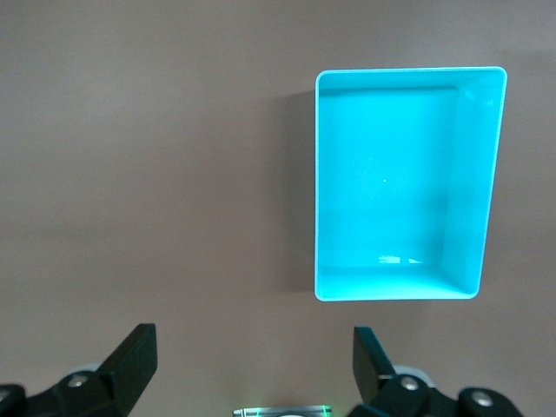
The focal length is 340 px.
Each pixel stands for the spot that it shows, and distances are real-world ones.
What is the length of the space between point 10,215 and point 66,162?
0.147m

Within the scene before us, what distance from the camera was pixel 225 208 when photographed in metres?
0.576

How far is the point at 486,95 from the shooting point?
1.507ft

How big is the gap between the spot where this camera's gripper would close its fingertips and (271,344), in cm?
51.3

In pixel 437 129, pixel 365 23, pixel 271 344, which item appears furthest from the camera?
pixel 271 344

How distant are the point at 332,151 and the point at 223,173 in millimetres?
182

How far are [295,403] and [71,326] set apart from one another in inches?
18.18

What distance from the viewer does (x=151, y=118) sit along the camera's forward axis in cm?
54.2

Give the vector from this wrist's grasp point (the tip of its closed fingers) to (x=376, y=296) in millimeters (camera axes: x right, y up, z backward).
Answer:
(154, -69, -333)

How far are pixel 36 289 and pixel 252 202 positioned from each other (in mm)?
439

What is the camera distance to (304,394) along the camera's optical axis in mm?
664

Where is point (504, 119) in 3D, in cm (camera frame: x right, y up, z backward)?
(35.8, 14.4, -53.2)

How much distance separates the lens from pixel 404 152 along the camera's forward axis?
1.790 ft

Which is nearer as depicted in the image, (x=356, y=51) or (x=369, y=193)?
(x=356, y=51)

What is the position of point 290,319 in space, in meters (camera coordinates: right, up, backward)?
(0.019, -0.203, -0.624)

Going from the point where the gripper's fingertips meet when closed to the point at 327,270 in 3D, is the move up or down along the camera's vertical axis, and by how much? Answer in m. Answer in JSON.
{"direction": "down", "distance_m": 0.047}

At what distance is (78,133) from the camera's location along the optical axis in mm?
549

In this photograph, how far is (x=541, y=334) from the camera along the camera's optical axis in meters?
0.622

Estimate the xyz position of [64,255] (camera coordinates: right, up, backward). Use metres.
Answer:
(-0.388, -0.083, -0.601)

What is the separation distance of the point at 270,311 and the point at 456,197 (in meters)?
0.375

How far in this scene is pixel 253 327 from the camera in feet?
2.066

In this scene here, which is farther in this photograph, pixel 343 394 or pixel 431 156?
pixel 343 394

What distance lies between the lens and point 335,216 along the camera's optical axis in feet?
1.882

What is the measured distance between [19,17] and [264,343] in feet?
2.201

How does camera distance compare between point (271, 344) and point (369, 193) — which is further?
point (271, 344)

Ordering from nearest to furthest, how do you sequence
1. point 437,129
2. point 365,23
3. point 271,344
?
point 365,23 < point 437,129 < point 271,344

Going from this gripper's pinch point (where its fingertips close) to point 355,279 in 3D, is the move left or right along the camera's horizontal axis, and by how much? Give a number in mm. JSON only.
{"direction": "right", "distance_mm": 136}
